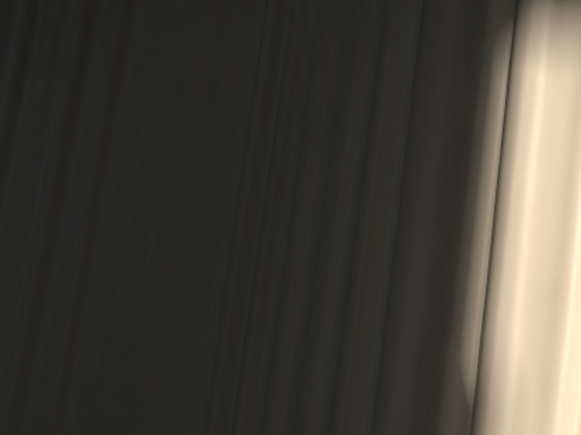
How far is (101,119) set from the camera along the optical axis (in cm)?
768

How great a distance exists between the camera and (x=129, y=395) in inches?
276

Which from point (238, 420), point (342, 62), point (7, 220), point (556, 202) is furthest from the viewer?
point (7, 220)

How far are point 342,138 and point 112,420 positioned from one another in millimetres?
2099

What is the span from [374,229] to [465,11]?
127 cm

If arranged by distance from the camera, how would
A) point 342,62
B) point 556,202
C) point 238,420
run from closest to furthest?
point 556,202
point 238,420
point 342,62

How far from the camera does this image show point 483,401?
5.87 meters

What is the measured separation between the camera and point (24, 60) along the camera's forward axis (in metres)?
8.24

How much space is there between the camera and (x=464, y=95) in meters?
6.52

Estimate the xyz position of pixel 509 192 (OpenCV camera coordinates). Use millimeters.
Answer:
(1109, -123, 6158)

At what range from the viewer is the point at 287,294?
6.66m

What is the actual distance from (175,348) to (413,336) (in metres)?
1.49

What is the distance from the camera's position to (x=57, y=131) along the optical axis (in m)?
7.84

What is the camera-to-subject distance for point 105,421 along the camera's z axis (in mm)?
7049

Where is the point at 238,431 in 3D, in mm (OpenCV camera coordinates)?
(-287, 1160, 6529)

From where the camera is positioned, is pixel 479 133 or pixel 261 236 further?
pixel 261 236

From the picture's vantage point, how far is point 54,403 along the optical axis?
7.21 meters

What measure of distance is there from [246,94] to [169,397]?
5.97 ft

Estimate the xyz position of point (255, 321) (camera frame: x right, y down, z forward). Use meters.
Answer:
(-0.19, 0.57, 6.69)

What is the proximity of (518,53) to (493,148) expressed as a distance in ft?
1.62

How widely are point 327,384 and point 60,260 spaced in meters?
2.15

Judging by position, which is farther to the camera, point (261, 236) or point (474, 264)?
point (261, 236)

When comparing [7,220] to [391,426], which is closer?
[391,426]
